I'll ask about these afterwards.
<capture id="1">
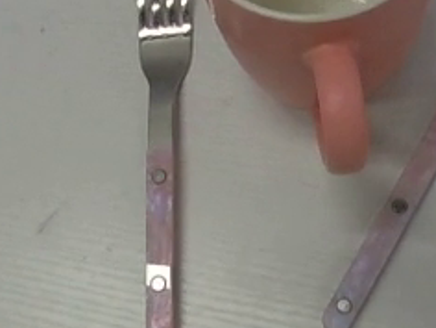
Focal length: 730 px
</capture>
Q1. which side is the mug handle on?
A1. Right.

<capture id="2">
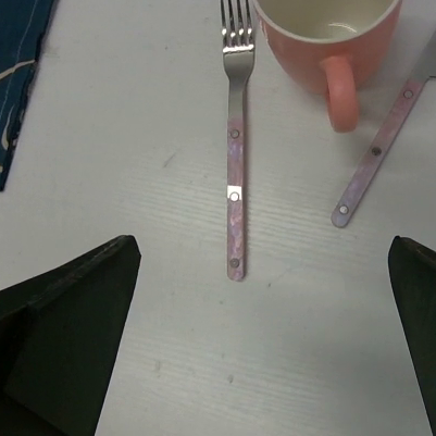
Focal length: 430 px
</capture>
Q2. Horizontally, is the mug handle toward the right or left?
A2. Right.

